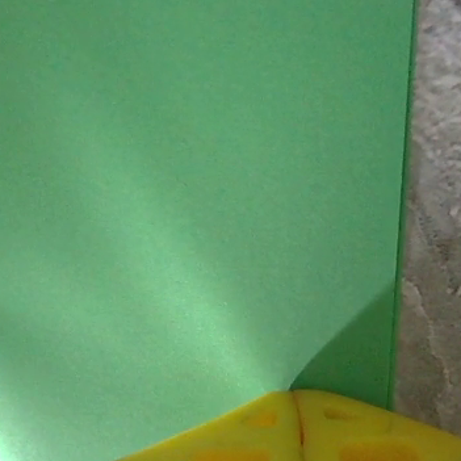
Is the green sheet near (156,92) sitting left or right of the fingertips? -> left
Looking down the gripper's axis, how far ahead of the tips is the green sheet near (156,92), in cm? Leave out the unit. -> 0.7
